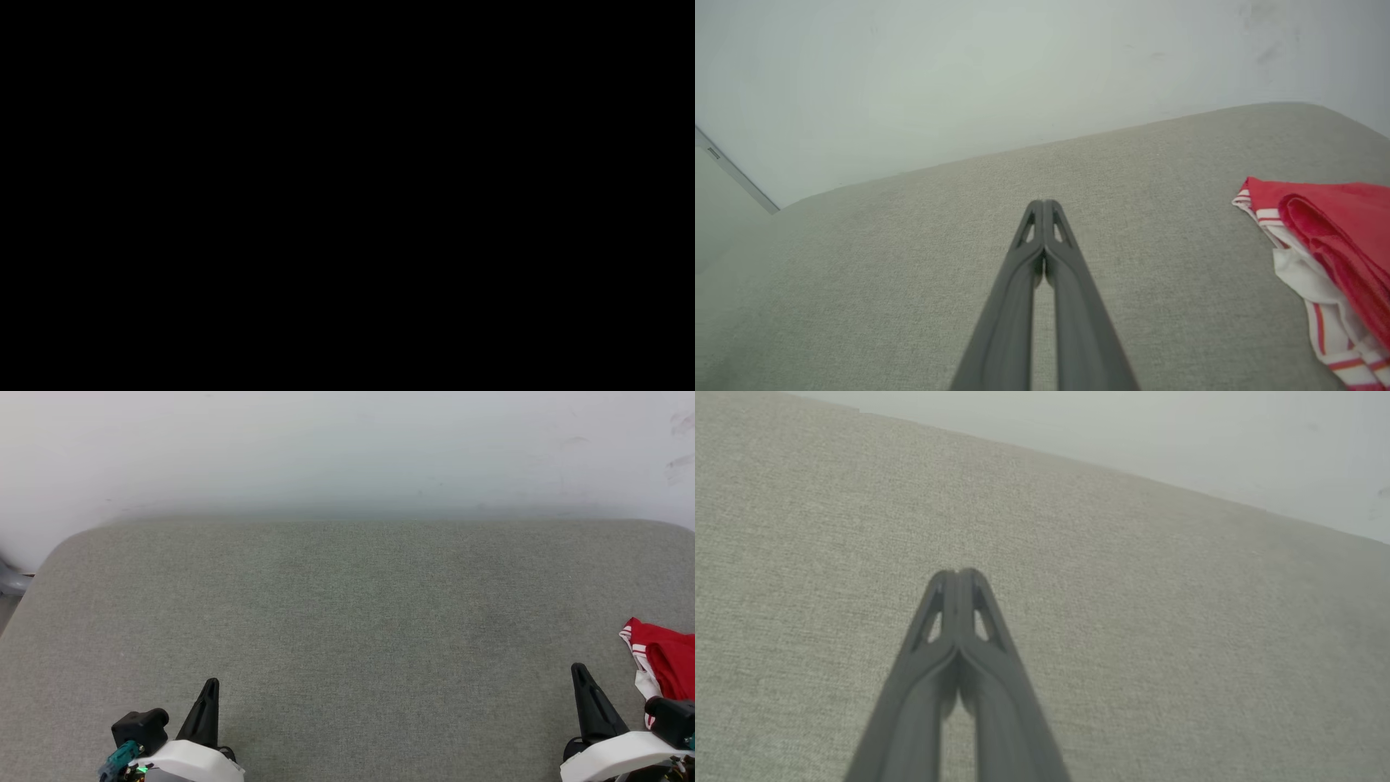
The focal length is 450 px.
From the lens, pixel (860, 653) is about 8 inches away.
As the crow flies, pixel (1190, 702) to pixel (1228, 458) is 21 inches.
Depth-wise, of pixel (1228, 458) and pixel (982, 414), the nearer is pixel (982, 414).
